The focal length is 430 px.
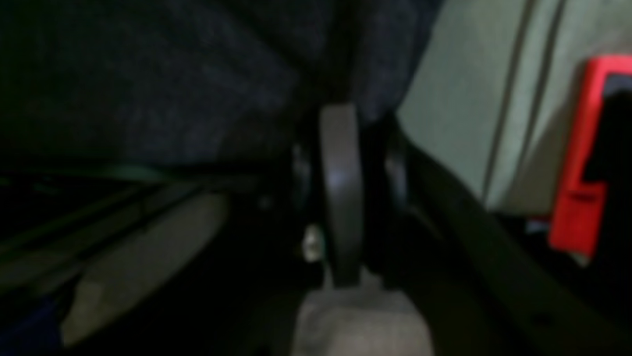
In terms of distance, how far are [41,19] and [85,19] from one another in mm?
13

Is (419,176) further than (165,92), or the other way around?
(165,92)

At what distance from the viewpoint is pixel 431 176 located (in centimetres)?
8.9

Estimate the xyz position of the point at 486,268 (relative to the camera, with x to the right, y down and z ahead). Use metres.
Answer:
(0.027, 0.014, 0.064)

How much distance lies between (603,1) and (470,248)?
0.084m

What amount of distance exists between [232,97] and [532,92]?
84mm

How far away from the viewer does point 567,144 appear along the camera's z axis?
0.113 meters

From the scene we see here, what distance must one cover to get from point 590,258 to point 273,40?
0.103m

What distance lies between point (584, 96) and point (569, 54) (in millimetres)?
12

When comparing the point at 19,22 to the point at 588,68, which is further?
the point at 19,22

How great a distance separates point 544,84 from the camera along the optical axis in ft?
0.365

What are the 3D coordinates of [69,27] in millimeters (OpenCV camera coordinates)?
(-68, -42, 128)

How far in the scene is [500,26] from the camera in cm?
11.1

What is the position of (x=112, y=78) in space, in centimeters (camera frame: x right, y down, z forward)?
(-5.7, -2.9, 12.9)

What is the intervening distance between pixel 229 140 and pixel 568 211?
0.099 m

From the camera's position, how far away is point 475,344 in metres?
0.066

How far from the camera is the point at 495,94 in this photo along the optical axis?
11.6 cm

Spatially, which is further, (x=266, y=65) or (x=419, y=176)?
(x=266, y=65)

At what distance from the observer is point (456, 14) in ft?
0.372

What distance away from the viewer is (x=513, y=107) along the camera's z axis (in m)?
0.115

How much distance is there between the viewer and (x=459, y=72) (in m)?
0.117
